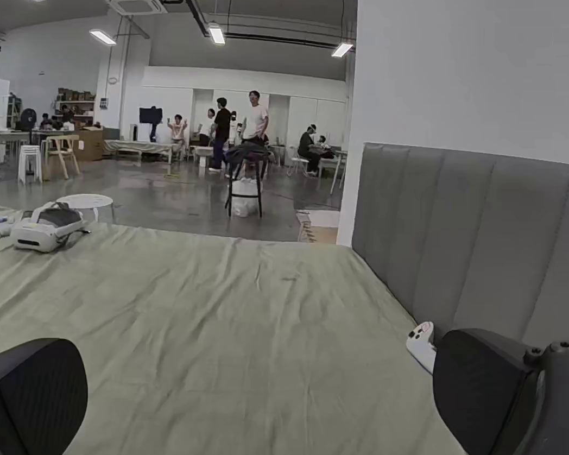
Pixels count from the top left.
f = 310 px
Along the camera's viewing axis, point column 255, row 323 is 24 inches out.
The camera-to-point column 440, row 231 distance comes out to 23 inches.
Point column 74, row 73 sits 231 inches from the camera.
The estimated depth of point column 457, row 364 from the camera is 4 inches.
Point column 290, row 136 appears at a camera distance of 267 inches.
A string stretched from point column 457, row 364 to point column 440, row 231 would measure 22 inches.
